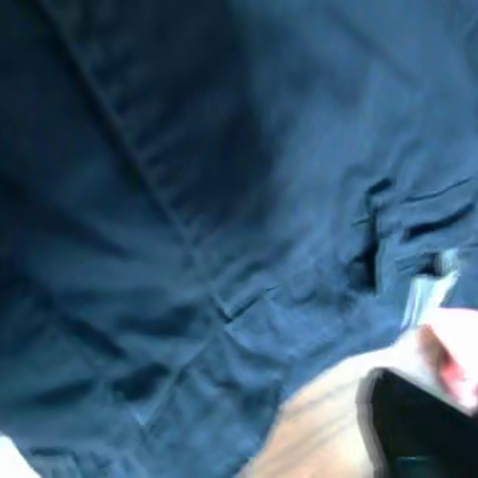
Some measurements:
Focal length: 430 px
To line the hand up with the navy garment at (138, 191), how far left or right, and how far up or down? left by 0.9cm, then up by 3.8cm
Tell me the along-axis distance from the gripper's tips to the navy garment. around 2.4cm
